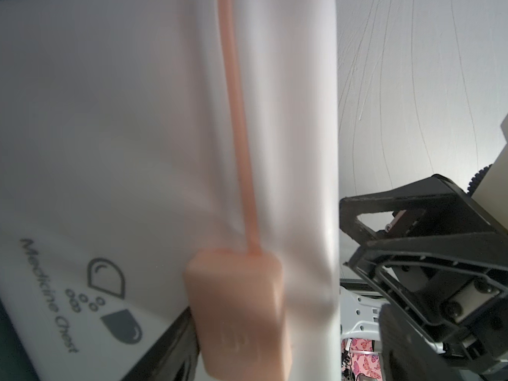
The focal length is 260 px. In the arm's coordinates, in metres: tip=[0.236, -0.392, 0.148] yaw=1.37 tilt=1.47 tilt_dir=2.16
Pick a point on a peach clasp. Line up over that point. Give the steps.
Peach clasp: pixel (240, 311)
Spot straight below the gripper: (80, 316)
Offset right in the picture ~ -0.022 m (measured in the arm's xy plane; from this camera angle, the point appears right of the landing spot)
Offset up in the picture ~ 0.006 m
Picture right, in the arm's axes = (cos(yaw), sin(yaw)) = (cos(1.37), sin(1.37)) = (0.199, 0.980)
Picture up, in the arm's axes = (-sin(yaw), cos(yaw)) = (-0.980, 0.199)
Move = offset right * picture right + offset up * picture up = -0.022 * (0.199, 0.980) + 0.006 * (-0.980, 0.199) = (-0.010, -0.020) m
Goal = tip + move = (0.236, -0.392) + (-0.010, -0.020) = (0.226, -0.412) m
Distance to move = sqrt((-0.010)**2 + (-0.020)**2) = 0.022 m
Lined up already (within 0.02 m)? 0.022 >= 0.02, so no
